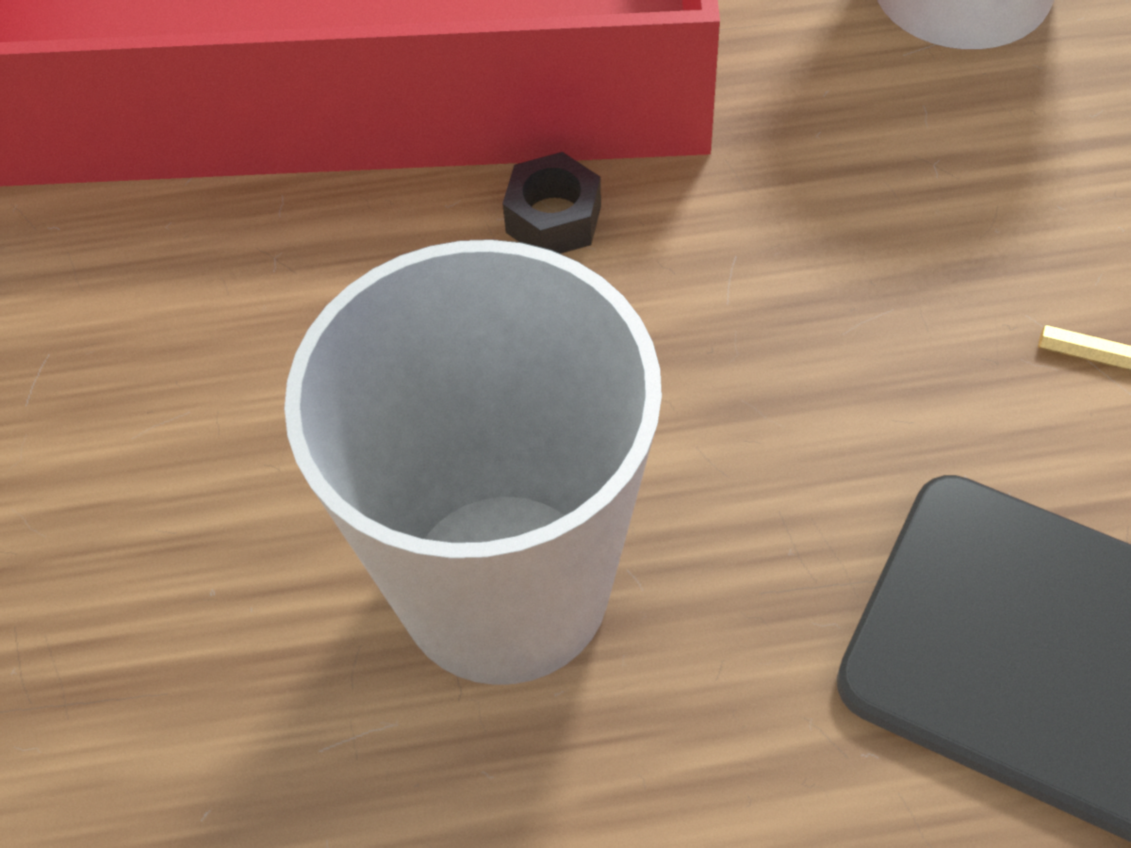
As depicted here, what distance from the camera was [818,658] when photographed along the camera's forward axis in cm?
37.2

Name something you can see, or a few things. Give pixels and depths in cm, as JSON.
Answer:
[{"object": "cup", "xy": [481, 446], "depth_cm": 37.7}]

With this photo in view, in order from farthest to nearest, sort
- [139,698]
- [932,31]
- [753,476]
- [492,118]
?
[932,31] > [492,118] > [753,476] > [139,698]

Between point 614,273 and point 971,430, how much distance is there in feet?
0.36

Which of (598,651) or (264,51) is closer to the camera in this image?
(598,651)

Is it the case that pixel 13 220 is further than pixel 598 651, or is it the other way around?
pixel 13 220

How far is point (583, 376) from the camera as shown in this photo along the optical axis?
343mm

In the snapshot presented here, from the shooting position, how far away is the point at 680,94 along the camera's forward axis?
43.6 cm

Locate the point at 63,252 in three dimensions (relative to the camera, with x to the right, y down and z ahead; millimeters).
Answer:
(-148, -50, 447)

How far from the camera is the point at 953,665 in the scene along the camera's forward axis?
361mm

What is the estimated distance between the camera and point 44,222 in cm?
45.4

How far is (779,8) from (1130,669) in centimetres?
24.1

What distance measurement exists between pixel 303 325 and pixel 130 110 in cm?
8.0

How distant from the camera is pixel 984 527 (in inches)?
14.97

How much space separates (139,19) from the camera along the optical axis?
1.617 feet

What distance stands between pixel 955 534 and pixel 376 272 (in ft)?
0.53

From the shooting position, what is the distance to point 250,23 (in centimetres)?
49.0

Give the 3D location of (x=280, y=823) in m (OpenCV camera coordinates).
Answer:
(-0.067, 0.094, 0.356)
